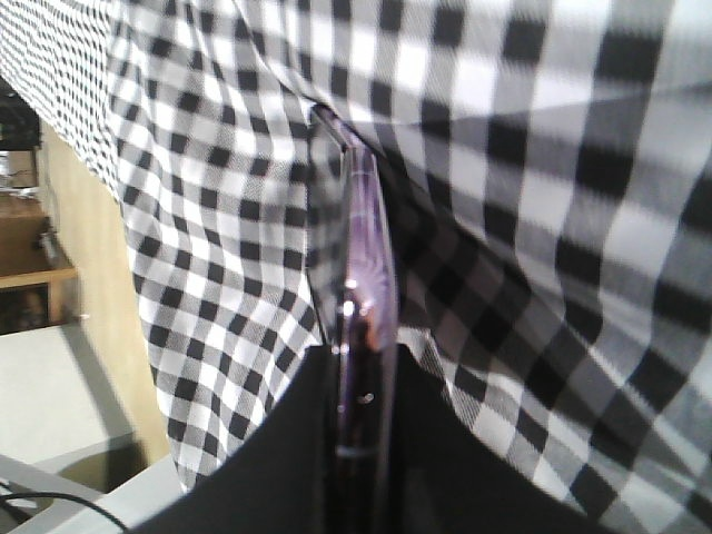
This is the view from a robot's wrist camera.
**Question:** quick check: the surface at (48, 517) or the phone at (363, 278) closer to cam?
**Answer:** the phone at (363, 278)

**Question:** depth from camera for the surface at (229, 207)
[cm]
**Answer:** 25cm

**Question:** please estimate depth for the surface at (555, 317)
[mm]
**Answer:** 133mm

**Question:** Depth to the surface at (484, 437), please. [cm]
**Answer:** 16cm

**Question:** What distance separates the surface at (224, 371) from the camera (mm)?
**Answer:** 273mm

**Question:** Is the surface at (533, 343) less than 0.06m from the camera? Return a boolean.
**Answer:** false

